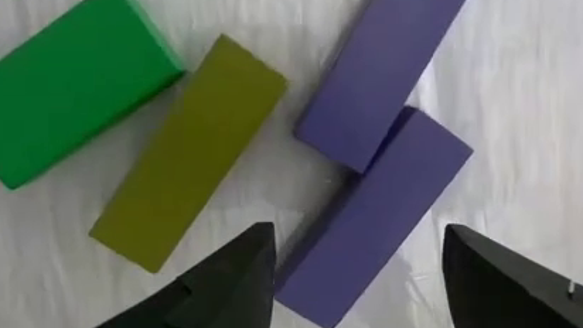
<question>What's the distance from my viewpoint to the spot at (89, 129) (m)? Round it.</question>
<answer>Approximately 0.13 meters.</answer>
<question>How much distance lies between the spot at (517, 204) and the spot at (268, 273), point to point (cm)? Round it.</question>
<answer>Approximately 11 centimeters.</answer>
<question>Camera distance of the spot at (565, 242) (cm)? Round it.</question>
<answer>Approximately 16 centimeters.</answer>
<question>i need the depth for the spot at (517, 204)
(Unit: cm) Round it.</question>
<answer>Approximately 16 centimeters.</answer>
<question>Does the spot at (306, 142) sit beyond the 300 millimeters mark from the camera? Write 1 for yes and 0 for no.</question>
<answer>0</answer>
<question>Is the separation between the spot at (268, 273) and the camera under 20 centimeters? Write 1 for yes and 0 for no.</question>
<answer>1</answer>
